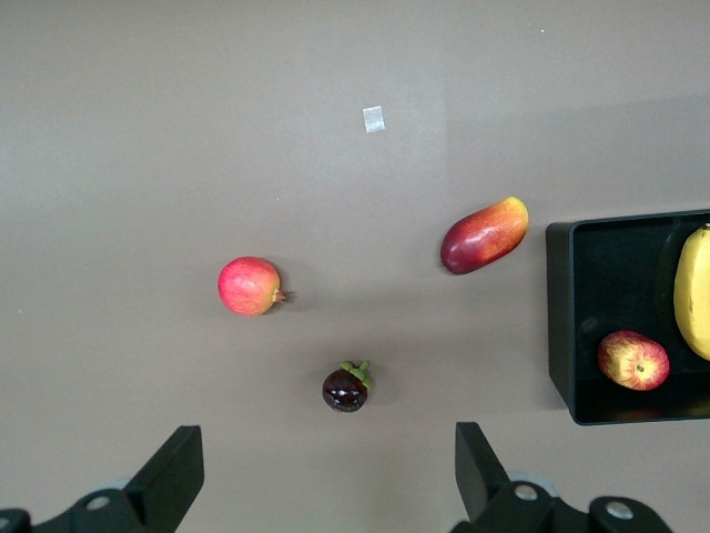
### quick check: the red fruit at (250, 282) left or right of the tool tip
Left

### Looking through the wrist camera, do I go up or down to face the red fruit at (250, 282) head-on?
Up

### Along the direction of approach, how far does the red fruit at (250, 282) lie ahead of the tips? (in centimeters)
37.0 centimetres

